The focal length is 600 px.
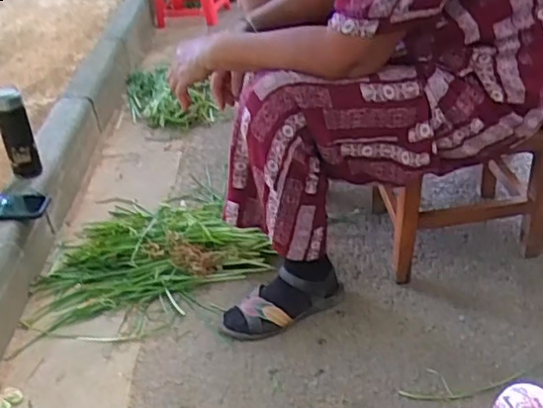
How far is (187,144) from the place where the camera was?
1.778 meters

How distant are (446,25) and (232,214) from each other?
0.457m

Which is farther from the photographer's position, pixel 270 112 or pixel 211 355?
pixel 211 355

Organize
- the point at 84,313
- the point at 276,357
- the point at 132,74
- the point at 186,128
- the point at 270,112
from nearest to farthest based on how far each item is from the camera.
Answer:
the point at 270,112 → the point at 276,357 → the point at 84,313 → the point at 186,128 → the point at 132,74

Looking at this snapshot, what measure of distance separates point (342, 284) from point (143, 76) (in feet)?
4.398

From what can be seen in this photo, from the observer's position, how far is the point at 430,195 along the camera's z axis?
1437 mm

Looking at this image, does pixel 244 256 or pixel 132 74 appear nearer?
pixel 244 256

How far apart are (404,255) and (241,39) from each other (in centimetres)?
51.4

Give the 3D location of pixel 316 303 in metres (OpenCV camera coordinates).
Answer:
(0.085, 0.184, 1.105)

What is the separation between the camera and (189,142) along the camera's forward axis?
70.05 inches

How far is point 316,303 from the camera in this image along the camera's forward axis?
1104 mm

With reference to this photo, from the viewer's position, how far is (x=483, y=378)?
3.112 feet

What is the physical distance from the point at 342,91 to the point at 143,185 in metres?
0.833

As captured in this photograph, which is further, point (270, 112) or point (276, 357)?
point (276, 357)

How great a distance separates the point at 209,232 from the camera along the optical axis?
4.138ft

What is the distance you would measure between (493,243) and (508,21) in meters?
0.516

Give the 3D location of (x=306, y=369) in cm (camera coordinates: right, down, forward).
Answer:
(5.9, 28.2, 101.6)

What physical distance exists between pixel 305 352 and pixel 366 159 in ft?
1.178

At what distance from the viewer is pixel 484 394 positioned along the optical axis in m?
0.912

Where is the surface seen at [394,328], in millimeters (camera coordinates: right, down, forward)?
(223, 226, 1077)

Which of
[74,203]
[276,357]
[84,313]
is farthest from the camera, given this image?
[74,203]

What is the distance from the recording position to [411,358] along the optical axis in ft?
3.314

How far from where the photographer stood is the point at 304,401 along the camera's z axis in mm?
962
